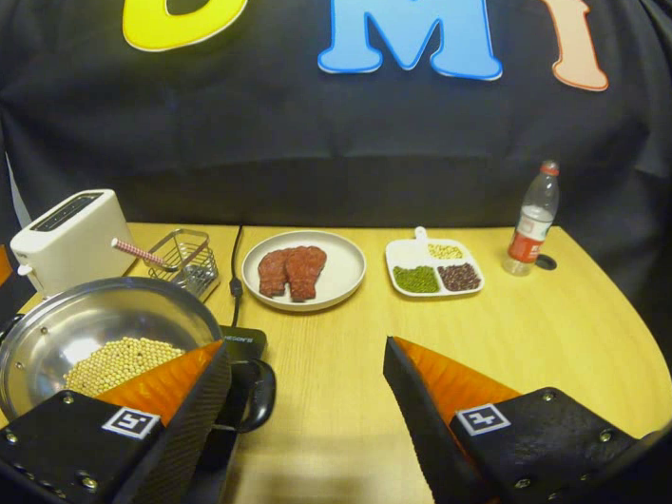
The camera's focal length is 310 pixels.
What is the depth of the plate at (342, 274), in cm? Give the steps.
True size ~ 20.4 cm
Opposite edges: (241, 271), (364, 271)
Size in pixels = 364 - 241 = 123 px
Distance = focal length * true size / size in pixels = 310 * 20.4 / 123 = 51.4 cm
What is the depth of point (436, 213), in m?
0.59
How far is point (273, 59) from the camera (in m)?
0.47
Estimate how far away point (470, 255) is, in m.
0.49
